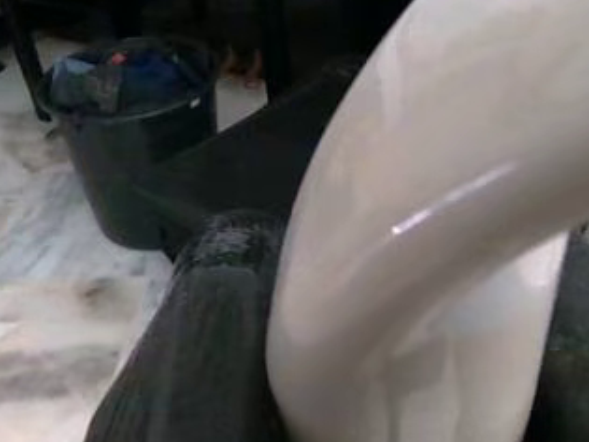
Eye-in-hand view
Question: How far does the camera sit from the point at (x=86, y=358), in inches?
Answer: around 41.3 inches

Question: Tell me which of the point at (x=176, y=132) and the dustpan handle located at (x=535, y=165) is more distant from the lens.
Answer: the point at (x=176, y=132)

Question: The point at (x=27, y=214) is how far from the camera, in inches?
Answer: around 52.3 inches

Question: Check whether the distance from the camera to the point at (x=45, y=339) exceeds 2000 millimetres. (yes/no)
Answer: no

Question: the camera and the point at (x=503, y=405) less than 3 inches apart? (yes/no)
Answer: yes

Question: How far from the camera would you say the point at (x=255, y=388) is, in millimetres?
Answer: around 64 millimetres

